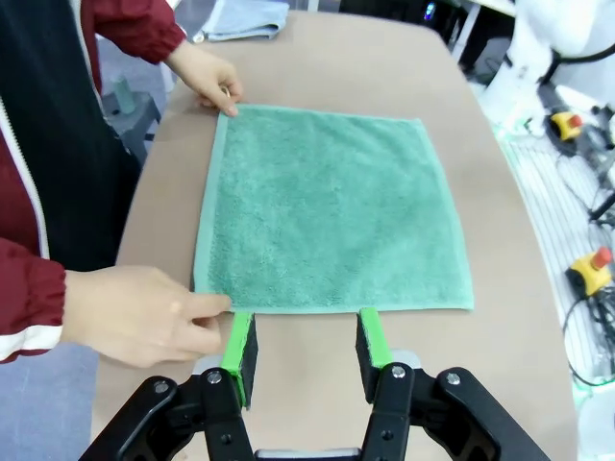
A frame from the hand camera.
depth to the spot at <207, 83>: 0.476 m
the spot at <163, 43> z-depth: 0.413 m
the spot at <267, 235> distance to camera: 0.418 m
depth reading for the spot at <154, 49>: 0.415 m
